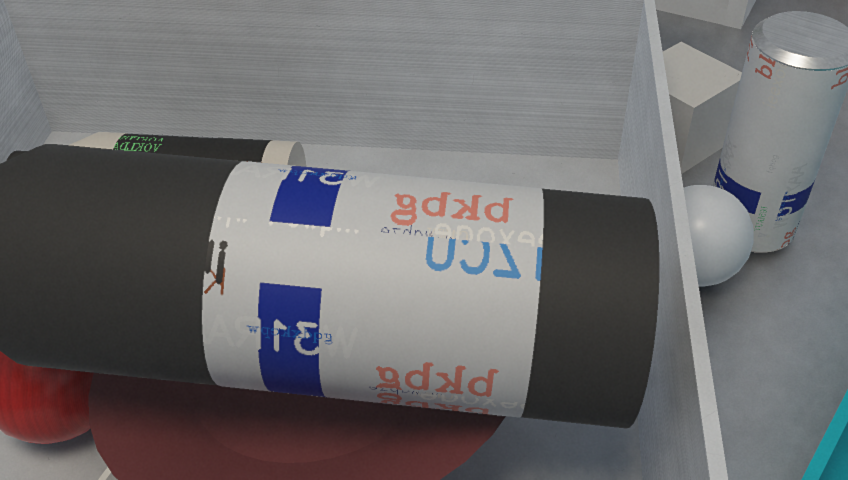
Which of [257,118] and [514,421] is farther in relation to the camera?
[257,118]

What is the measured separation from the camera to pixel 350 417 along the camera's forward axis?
1.291ft

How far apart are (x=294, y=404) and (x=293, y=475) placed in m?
0.043

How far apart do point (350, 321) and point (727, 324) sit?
10.60 inches

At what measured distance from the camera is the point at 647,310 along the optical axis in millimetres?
309

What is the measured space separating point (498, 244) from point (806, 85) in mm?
231

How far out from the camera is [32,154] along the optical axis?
0.343m

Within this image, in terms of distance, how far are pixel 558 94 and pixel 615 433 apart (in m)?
0.224

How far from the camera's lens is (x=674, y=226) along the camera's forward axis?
388 millimetres

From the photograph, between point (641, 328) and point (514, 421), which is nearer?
point (641, 328)

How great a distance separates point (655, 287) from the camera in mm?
310

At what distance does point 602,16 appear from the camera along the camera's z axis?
0.534 m

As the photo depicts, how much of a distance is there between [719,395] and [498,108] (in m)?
0.226

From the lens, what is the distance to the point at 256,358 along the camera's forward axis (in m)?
0.326

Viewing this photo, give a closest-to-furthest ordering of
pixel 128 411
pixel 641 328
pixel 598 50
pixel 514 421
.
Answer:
1. pixel 641 328
2. pixel 128 411
3. pixel 514 421
4. pixel 598 50

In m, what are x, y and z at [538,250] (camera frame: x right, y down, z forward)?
(0.039, 0.004, 0.316)

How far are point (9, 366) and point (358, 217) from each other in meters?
0.194

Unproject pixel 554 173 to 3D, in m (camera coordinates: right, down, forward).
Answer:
(0.085, -0.043, 0.595)

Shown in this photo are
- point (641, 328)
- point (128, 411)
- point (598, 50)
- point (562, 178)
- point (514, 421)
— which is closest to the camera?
point (641, 328)

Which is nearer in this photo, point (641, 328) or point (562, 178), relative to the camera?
point (641, 328)

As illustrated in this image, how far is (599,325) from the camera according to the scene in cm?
31.0

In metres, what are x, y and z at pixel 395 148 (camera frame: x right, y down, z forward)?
(-0.019, -0.062, 0.617)

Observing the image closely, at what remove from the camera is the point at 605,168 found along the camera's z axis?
59.8cm
